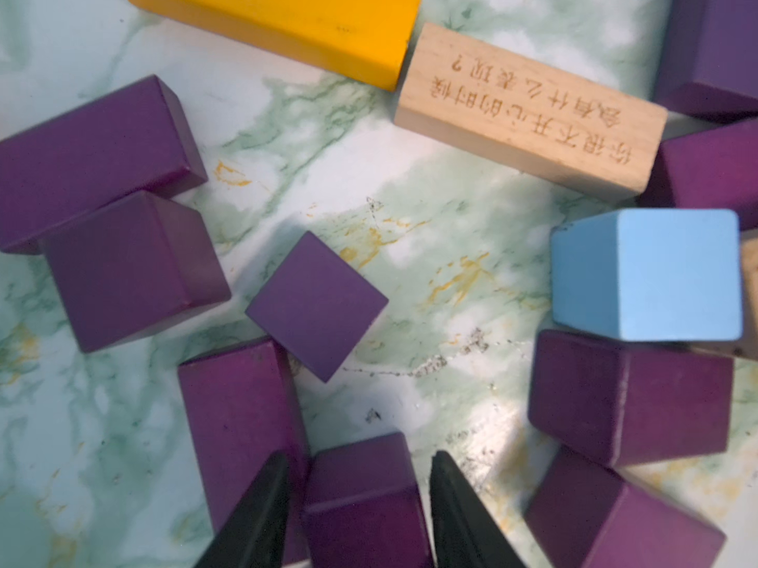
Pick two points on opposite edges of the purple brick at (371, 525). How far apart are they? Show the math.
Physical span: about 2.8 cm
Edges: (306, 538), (424, 516)
Apparent span = sqrt((424 - 306)^2 + (538 - 516)^2) = 120 px
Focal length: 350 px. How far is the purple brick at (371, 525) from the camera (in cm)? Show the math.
Depth = focal length * physical span / apparent span = 350 * 2.8 / 120 = 8.2 cm
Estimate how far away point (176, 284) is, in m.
0.09
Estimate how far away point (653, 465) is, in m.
0.11
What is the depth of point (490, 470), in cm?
11.4
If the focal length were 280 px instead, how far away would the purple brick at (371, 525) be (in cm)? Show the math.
Depth = focal length * physical span / apparent span = 280 * 2.8 / 120 = 6.5 cm
